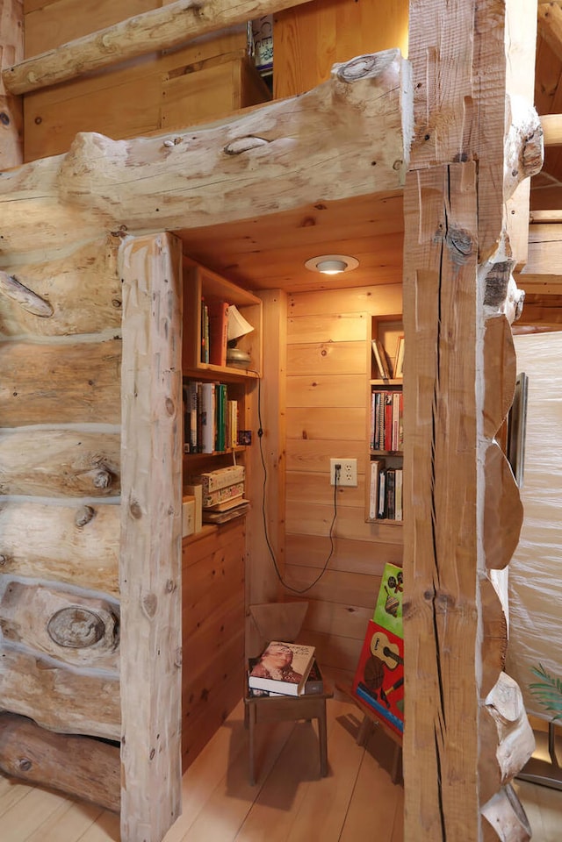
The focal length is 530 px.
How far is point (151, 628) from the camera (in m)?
1.45
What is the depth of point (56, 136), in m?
1.81
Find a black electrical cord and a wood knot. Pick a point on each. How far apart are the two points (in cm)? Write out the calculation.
Black electrical cord: pixel (264, 517), depth ≈ 221.1 cm
Wood knot: pixel (75, 628), depth ≈ 153.5 cm
Difference across the image ≈ 56.4 cm
Depth difference = 221.1 − 153.5 = 67.6 cm
Total distance = √(difference across the image² + depth difference²) = √(56.4² + 67.6²) = 88.0 cm
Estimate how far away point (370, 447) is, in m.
2.09
